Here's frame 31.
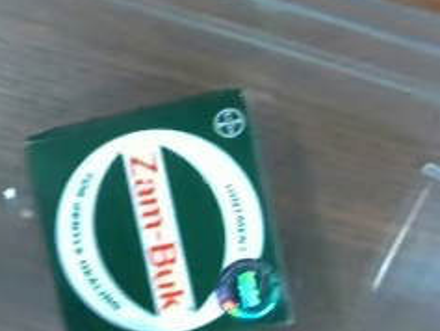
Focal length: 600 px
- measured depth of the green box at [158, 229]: 161 mm.
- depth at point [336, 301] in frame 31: 198 mm.
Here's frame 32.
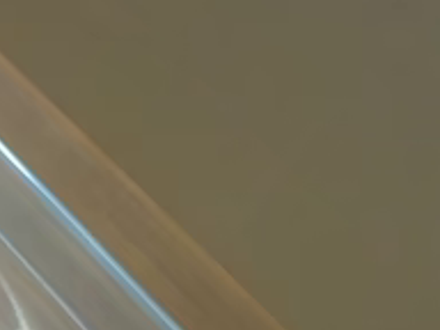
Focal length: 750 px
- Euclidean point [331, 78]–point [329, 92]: 11 mm.
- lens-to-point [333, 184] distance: 621 mm.
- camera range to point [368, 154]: 607 mm.
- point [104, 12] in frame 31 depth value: 189 mm.
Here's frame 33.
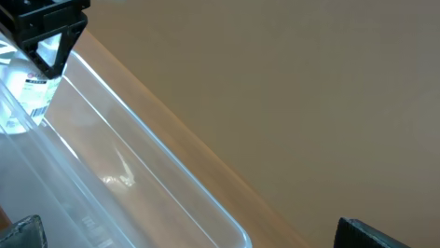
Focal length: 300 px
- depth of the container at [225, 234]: 296 mm.
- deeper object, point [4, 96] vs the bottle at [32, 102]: The bottle at [32, 102].
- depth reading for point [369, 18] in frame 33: 514 mm.
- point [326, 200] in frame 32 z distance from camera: 624 mm.
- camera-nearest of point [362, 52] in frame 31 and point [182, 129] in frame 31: Point [182, 129] in frame 31.
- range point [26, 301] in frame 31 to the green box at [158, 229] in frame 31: 64 mm.
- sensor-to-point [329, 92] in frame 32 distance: 615 mm.
